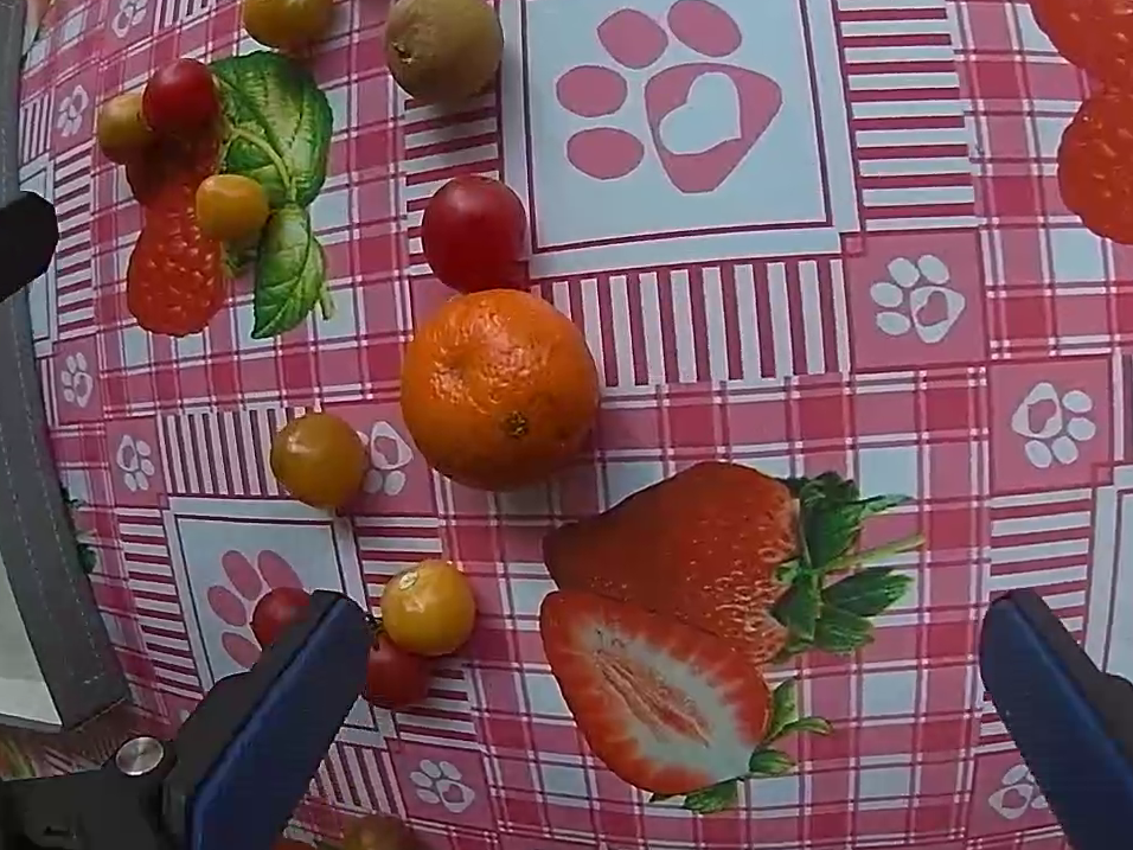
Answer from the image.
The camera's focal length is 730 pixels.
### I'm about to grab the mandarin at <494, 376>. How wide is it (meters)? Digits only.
0.038

